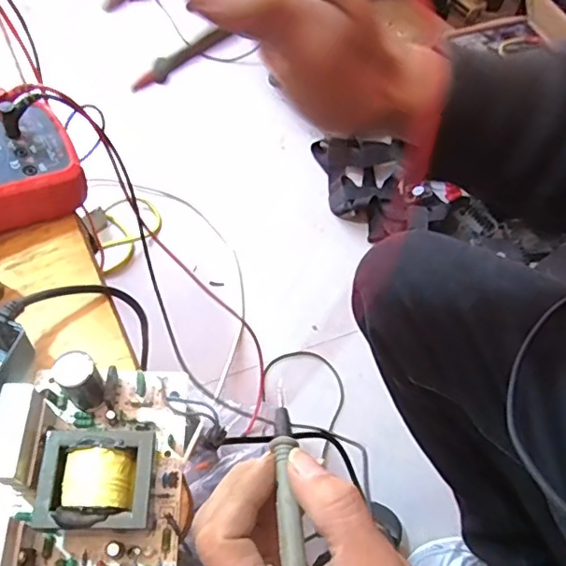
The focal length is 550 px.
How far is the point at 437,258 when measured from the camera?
19.65 inches

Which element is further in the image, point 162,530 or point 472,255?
point 472,255

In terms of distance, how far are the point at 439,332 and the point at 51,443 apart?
0.334 m

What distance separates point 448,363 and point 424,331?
3.5 cm

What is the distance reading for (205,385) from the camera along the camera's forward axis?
35.22 inches

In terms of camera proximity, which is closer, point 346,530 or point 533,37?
point 346,530

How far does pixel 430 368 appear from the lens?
0.494 metres

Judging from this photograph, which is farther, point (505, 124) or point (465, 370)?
point (465, 370)

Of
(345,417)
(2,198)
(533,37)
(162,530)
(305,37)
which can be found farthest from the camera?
(533,37)

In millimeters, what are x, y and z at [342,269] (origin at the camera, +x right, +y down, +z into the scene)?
(107, -21, 1026)

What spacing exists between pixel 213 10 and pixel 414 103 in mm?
107

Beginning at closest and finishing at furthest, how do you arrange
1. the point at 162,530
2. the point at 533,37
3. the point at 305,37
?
the point at 305,37, the point at 162,530, the point at 533,37

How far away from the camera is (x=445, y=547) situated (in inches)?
29.19

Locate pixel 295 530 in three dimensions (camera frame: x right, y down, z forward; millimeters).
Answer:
(5, 109, 233)

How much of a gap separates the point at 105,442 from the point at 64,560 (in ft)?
0.214

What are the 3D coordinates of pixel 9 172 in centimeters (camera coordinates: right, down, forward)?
(-18.1, -7.2, 35.5)

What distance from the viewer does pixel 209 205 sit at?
1089 millimetres

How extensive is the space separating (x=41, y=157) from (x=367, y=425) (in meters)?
0.666

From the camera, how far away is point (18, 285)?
1.163ft

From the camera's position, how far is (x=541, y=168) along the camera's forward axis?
11.80 inches

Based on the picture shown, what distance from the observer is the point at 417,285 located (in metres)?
0.495

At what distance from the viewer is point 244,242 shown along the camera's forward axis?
1067 millimetres

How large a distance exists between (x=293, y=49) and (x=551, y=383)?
1.126ft
